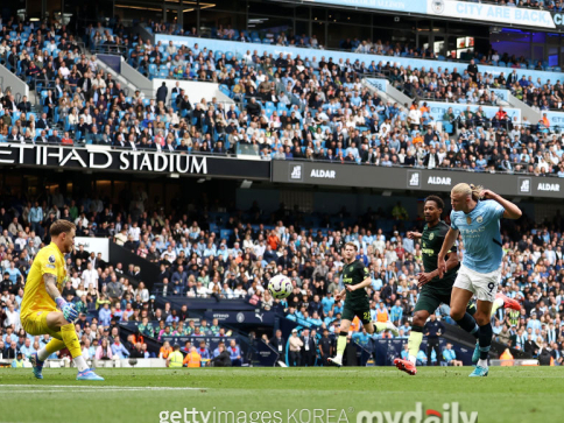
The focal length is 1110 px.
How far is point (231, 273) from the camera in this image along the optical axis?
1292 inches

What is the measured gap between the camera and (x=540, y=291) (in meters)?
37.1

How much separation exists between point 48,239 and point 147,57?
958cm

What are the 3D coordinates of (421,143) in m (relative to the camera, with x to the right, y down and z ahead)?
(5.02, -2.44, 39.99)

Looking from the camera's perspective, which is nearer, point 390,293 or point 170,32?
point 390,293

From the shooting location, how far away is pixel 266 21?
4615 centimetres

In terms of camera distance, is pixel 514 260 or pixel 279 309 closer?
pixel 279 309

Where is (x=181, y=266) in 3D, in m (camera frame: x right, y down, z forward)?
(-2.89, 1.57, 32.07)

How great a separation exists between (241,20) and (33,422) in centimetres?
4001

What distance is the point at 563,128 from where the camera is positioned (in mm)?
44889

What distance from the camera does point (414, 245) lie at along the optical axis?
38435 millimetres

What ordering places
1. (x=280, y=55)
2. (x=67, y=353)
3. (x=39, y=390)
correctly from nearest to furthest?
(x=39, y=390) → (x=67, y=353) → (x=280, y=55)

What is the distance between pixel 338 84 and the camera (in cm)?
4228

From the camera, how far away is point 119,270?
3142cm

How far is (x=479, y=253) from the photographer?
44.0ft

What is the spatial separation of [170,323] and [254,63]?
51.9 ft

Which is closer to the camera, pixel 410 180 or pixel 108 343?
pixel 108 343

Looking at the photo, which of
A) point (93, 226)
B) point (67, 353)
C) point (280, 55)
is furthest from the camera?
point (280, 55)

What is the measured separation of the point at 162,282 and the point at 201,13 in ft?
54.5

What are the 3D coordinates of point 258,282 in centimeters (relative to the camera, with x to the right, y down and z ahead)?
(-70, 209, 3278)

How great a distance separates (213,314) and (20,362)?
249 inches

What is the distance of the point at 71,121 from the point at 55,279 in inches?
865

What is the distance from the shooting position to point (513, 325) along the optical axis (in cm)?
3388
